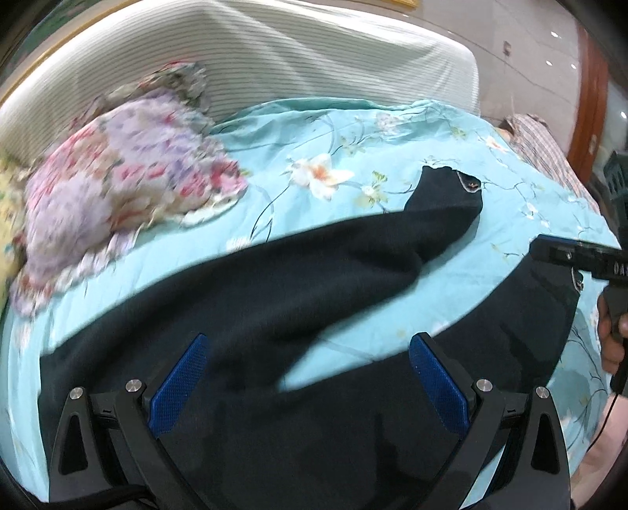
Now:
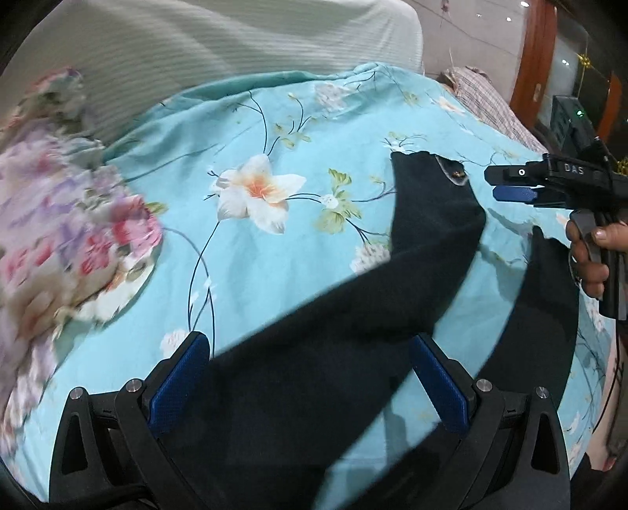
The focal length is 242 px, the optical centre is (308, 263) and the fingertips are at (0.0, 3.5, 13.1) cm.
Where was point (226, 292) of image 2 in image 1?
[282, 222]
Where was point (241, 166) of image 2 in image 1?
[311, 158]
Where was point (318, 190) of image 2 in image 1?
[361, 182]
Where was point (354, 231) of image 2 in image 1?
[380, 209]
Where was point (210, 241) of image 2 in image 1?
[279, 196]
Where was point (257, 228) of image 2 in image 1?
[313, 196]
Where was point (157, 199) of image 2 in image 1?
[246, 167]
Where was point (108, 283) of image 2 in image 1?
[198, 207]
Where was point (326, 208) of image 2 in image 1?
[364, 193]
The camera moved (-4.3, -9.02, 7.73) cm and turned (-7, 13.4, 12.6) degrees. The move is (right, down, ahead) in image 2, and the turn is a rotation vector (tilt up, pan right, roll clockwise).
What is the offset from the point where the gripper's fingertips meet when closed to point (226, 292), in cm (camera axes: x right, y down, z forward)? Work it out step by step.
Match in image 1: (282, 222)
Lens distortion: small
With the camera's turn undone = (282, 222) rotated by (7, -13.4, -12.6) degrees = (208, 201)
Shift in y = 201 - 292 = -91 px
Pixels from centre = 201 - 263 = -62 px
Depth = (focal length · move down - pixels from centre · move ahead) / shift = (242 · (-9.02) - (-62) · 7.73) / (-91) = (-2182.84 - (-479.26)) / (-91) = -1703.58 / (-91) = 18.7 cm
Right of the camera ≈ -6.6 cm
Down from the camera ≈ 2.3 cm
Offset = (right, down, depth) - fingertips = (-6.6, 2.3, 18.7) - (0.0, 3.5, 13.1) = (-6.6, -1.2, 5.6) cm
Would the fingertips close on that exact spot? no
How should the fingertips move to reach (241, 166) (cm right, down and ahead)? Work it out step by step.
Match in image 1: (311, 158)
Lens distortion: small
With the camera's turn undone = (311, 158) rotated by (7, -13.4, -12.6) degrees = (223, 125)
Shift in y = 125 - 166 = -41 px
Pixels from centre = 125 - 263 = -138 px
Depth = (focal length · move down - pixels from centre · move ahead) / shift = (242 · (-9.02) - (-138) · 7.73) / (-41) = (-2182.84 - (-1066.74)) / (-41) = -1116.1 / (-41) = 27.2 cm
Right of the camera ≈ -8.1 cm
Down from the camera ≈ -11.9 cm
Offset = (right, down, depth) - fingertips = (-8.1, -11.9, 27.2) - (0.0, 3.5, 13.1) = (-8.1, -15.4, 14.1) cm
Would the fingertips close on that exact spot? no
